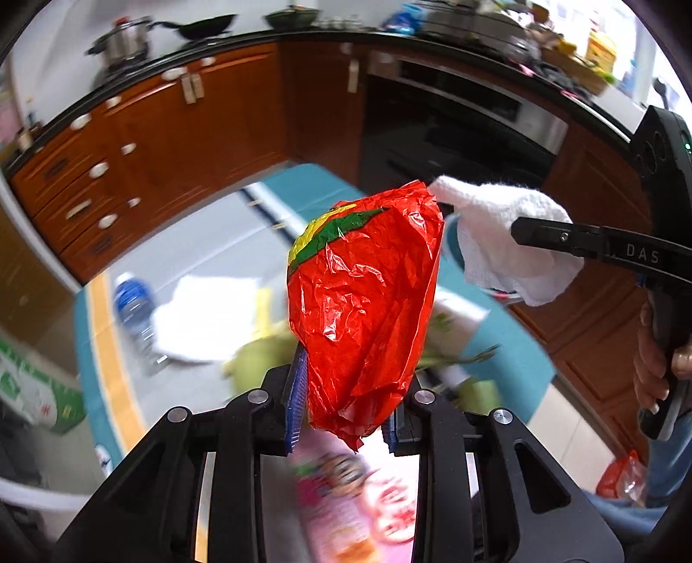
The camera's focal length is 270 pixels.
What's the distance from my viewpoint to the spot at pixel (412, 110)?
Answer:
roughly 24.5 inches
Tell me how far into the scene the spot at pixel (203, 176) sits, measured from the camera.
Answer:
roughly 40.2 inches
What's the distance from my viewpoint to the spot at pixel (402, 227)?
Answer:
roughly 4.0 inches
depth from camera for the spot at pixel (303, 123)
Answer:
roughly 40.4 inches
closest to cam between the spot at pixel (486, 426) and the spot at pixel (364, 291)?
Answer:
the spot at pixel (486, 426)
Depth to the spot at pixel (358, 476), please.
Answer:
roughly 7.2 inches
Measure the spot at pixel (358, 476) to the spot at pixel (303, 123), straight line.
Answer:
roughly 48.1 inches
